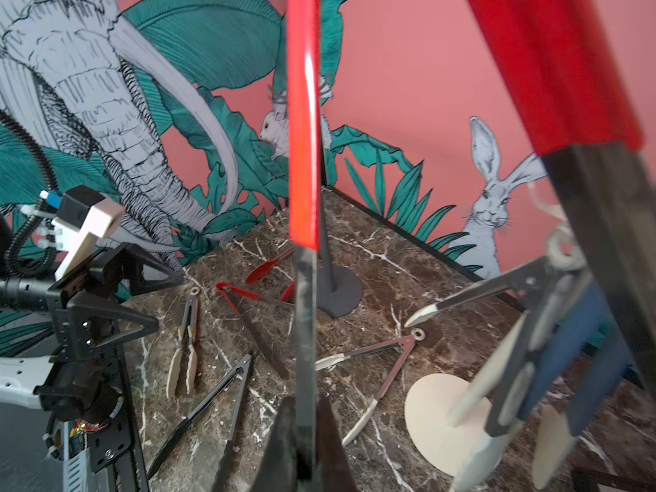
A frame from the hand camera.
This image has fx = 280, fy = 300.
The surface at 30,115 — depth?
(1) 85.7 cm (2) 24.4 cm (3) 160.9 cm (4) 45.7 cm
(4) 45.7 cm
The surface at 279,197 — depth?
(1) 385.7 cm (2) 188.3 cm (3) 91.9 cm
(3) 91.9 cm
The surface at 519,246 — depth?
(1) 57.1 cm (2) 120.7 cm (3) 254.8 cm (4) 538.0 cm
(1) 57.1 cm
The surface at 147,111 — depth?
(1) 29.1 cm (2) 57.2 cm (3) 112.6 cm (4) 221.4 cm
(2) 57.2 cm
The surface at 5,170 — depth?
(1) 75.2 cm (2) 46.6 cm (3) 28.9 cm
(2) 46.6 cm
